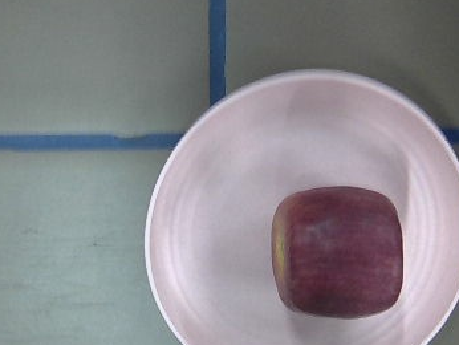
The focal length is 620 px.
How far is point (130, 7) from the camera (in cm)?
36.0
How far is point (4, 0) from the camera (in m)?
0.36
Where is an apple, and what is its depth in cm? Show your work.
Location: (336, 236)
Edges: (336, 186), (336, 317)
Size in pixels = 317 - 186 = 131 px
Actual size ≈ 7.1 cm
Distance = focal length × actual size / size in pixels = 620 × 7.1 / 131 = 33.6 cm
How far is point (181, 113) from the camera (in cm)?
37.6
